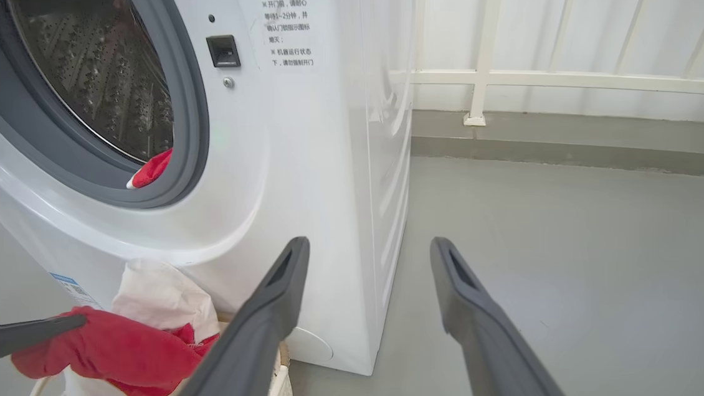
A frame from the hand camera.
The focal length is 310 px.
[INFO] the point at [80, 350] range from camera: 0.261 m
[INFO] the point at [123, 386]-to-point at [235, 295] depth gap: 0.092 m
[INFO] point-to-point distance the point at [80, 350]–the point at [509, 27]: 1.079 m
